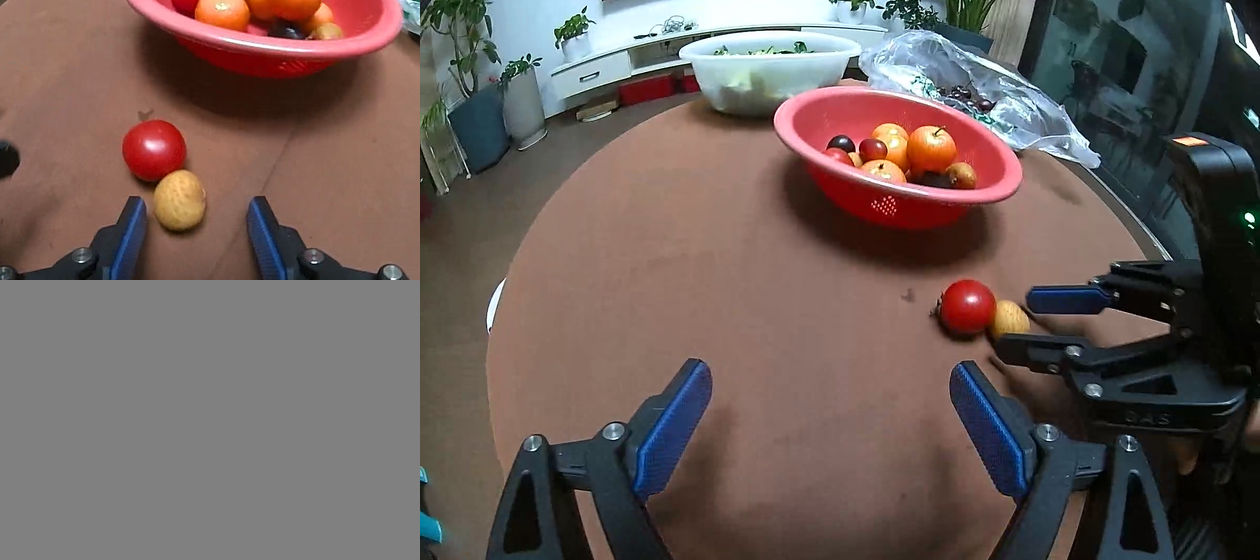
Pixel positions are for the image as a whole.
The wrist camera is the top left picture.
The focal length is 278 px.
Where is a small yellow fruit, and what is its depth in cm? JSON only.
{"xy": [179, 200], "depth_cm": 11.3}
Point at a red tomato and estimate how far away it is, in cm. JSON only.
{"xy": [154, 150], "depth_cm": 12.5}
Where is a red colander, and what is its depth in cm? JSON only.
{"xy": [285, 49], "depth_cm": 10.9}
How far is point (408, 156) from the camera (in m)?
0.139
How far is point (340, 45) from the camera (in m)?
0.109
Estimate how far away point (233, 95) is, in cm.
17.1
